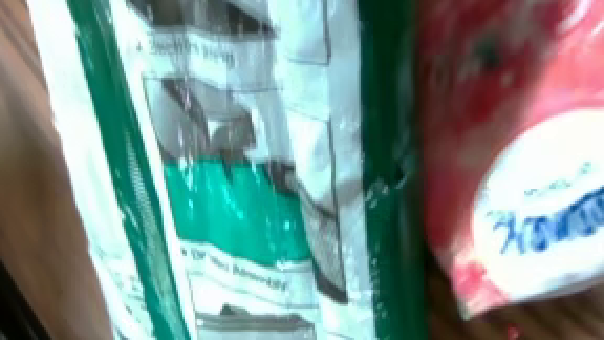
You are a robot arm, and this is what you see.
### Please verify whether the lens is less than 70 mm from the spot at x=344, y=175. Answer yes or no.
No

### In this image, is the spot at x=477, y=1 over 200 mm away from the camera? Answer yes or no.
No

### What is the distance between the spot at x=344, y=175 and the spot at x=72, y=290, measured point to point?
They're about 212 mm apart.

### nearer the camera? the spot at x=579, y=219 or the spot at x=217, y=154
Pretty sure it's the spot at x=579, y=219.

